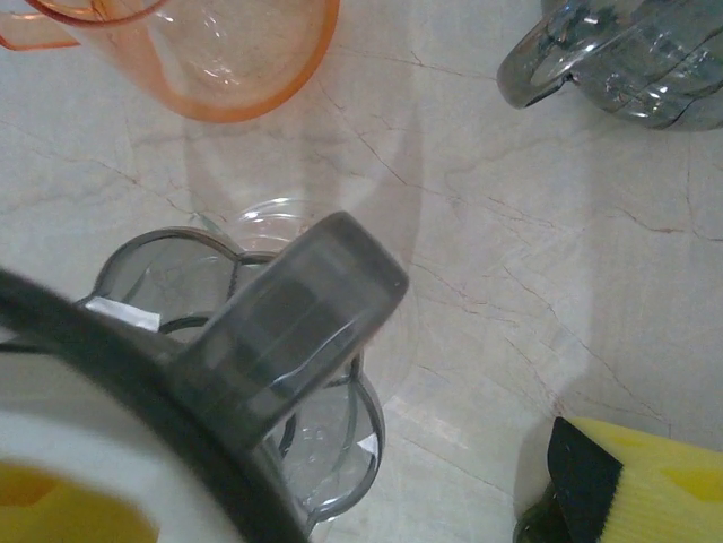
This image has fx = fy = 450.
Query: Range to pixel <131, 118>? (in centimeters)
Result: Its depth is about 21.5 centimetres.
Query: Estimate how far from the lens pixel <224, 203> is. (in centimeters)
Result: Its depth is about 21.5 centimetres.
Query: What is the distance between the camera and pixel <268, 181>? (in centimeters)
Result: I'd estimate 21.0 centimetres.
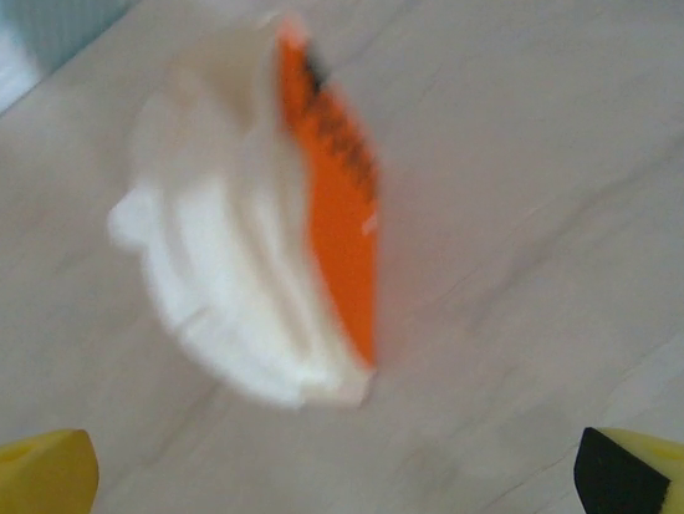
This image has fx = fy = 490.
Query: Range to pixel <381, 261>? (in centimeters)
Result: Its depth is about 25.4 centimetres.
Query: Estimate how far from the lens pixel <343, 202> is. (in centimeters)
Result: Its depth is about 21.7 centimetres.
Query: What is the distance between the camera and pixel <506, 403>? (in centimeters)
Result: I'd estimate 21.3 centimetres.
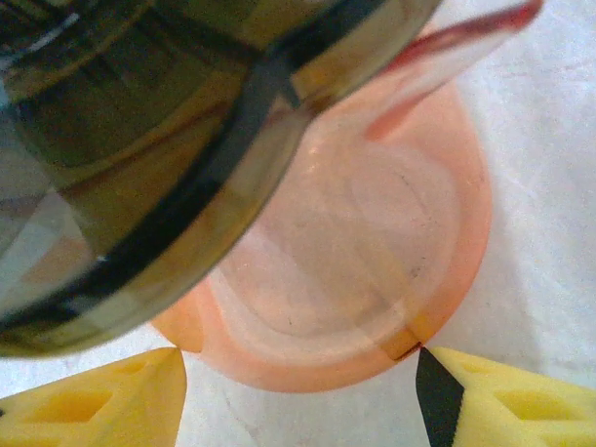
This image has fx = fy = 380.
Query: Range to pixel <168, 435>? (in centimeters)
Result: Its depth is about 8.3 centimetres.
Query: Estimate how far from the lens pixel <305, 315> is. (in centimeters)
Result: Its depth is about 11.7 centimetres.
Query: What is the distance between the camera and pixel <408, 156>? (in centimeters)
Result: I'd estimate 12.4 centimetres.
